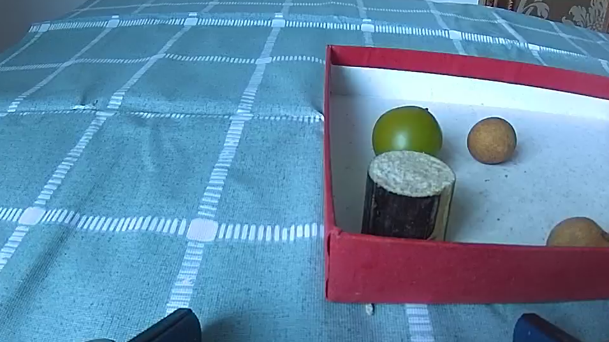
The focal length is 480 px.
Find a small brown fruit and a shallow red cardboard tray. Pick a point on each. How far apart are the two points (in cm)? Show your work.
Small brown fruit: pixel (493, 138), depth: about 24.0 cm
Shallow red cardboard tray: pixel (365, 268), depth: about 15.8 cm
Gap in the image plane: about 8.8 cm
Depth gap = 24.0 - 15.8 = 8.2 cm
Total distance = sqrt(gap in the image plane^2 + depth gap^2) = sqrt(8.8^2 + 8.2^2) = 12.0 cm
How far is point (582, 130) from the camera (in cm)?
30.6
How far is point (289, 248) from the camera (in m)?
0.193
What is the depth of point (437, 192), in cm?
16.9
